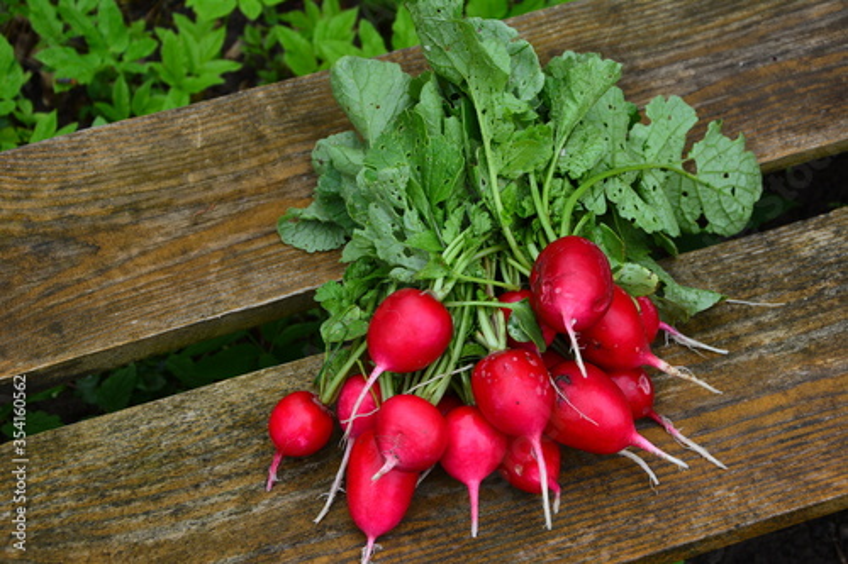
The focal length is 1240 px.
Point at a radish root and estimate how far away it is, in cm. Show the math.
Position in the image: (336, 481)
Opposite edges: (316, 524), (353, 439)
Size in pixels = √((353 − 316)² + (524 − 439)²) = 93 px
Real size ≈ 3.7 cm
Depth = focal length × real size ÷ size in pixels = 1240 × 3.7 ÷ 93 = 49.3 cm
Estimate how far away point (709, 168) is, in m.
0.548
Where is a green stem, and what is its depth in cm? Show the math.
Position in the image: (496, 188)
Opposite edges: (472, 95), (518, 261)
Size in pixels = √((518 − 472)² + (261 − 95)²) = 172 px
Real size ≈ 7.1 cm
Depth = focal length × real size ÷ size in pixels = 1240 × 7.1 ÷ 172 = 51.2 cm
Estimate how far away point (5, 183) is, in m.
0.581
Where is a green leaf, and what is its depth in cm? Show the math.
Position in the image: (718, 185)
Opposite edges: (706, 231), (730, 139)
Size in pixels = √((730 − 706)² + (231 − 139)²) = 95 px
Real size ≈ 4.2 cm
Depth = focal length × real size ÷ size in pixels = 1240 × 4.2 ÷ 95 = 54.8 cm
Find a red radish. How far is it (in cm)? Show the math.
Position in the image: (516, 402)
Opposite edges: (499, 351), (550, 527)
Size in pixels = √((550 − 499)² + (527 − 351)²) = 183 px
Real size ≈ 7.0 cm
Depth = focal length × real size ÷ size in pixels = 1240 × 7.0 ÷ 183 = 47.4 cm
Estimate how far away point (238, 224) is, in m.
0.578
